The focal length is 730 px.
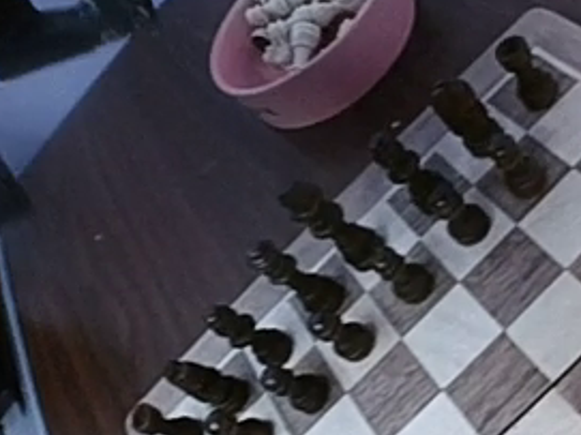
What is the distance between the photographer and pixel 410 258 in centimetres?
28.8

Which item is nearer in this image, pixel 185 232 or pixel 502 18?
pixel 502 18

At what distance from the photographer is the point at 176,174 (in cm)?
48.3

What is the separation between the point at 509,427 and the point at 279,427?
10.1 cm

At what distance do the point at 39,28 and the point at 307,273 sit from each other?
151 mm

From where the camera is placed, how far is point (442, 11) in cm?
39.2

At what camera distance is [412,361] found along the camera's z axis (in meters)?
0.263

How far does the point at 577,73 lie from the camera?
0.278m

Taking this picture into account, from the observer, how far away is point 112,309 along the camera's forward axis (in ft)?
1.499

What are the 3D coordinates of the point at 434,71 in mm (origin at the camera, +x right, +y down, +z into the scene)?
(74, -77, 371)

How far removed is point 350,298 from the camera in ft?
0.982

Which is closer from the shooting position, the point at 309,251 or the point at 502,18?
the point at 309,251

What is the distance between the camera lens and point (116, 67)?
2.112 ft

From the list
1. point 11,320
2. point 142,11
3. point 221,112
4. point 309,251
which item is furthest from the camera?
point 11,320

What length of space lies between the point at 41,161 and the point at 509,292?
1.677 ft

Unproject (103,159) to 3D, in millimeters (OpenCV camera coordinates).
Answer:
(-148, -44, 563)

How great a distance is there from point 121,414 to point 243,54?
230 millimetres

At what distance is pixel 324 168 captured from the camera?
38.9 centimetres

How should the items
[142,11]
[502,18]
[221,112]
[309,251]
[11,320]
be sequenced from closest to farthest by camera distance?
[142,11] → [309,251] → [502,18] → [221,112] → [11,320]

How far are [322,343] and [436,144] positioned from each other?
0.323ft

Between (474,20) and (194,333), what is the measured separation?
0.226m

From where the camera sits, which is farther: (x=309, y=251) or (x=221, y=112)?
(x=221, y=112)

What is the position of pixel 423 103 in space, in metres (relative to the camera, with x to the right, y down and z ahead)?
(0.067, -0.058, 0.364)
